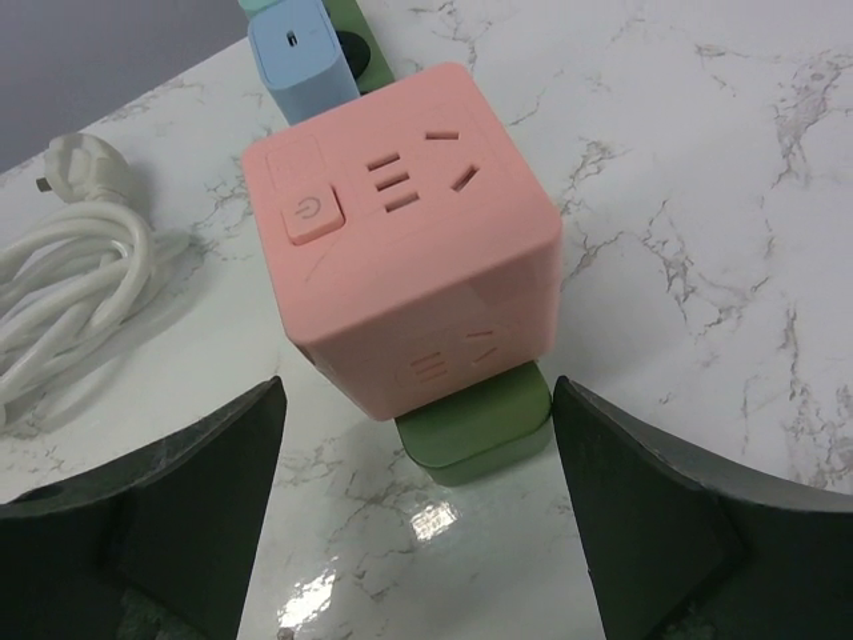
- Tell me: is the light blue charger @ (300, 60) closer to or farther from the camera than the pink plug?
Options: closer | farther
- farther
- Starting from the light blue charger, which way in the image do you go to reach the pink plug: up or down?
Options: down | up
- down
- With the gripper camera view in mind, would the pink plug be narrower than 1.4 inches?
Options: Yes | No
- No
